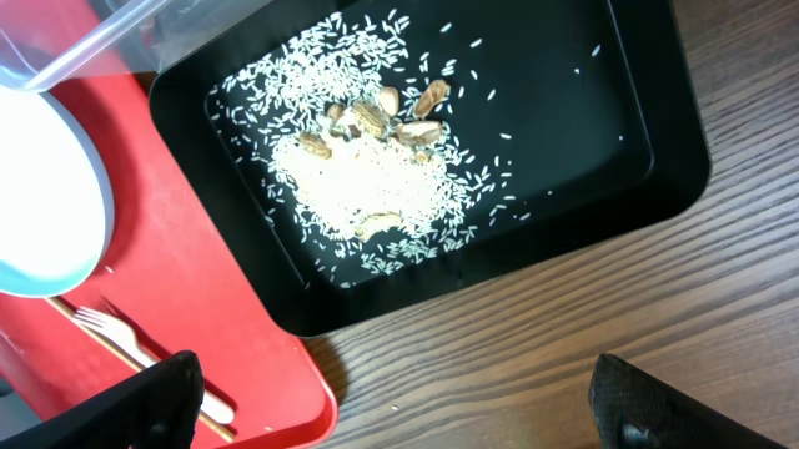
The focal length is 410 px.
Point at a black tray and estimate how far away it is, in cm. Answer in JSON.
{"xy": [603, 185], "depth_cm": 24.8}
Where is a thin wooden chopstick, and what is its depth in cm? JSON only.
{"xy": [54, 301], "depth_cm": 34.1}
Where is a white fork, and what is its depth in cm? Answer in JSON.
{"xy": [109, 326], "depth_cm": 34.2}
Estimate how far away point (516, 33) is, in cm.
22.6
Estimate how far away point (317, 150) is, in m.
0.26
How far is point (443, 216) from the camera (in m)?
0.27
